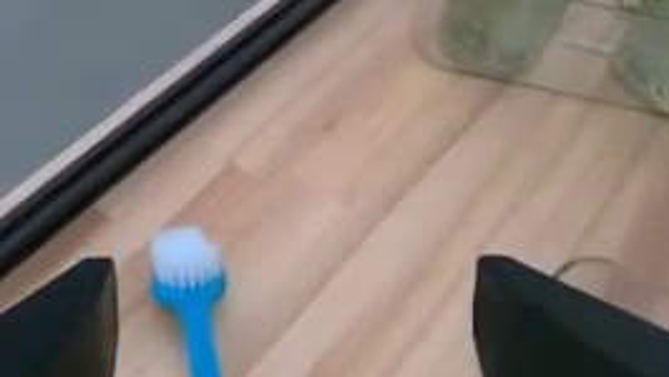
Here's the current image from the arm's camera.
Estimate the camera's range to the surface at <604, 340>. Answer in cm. 8.4 cm
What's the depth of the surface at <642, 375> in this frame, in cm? 7.6 cm
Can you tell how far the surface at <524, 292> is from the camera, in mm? 97 mm
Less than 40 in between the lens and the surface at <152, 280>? yes
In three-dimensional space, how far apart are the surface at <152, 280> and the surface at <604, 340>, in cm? 34.8 cm
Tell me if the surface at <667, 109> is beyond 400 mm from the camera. yes
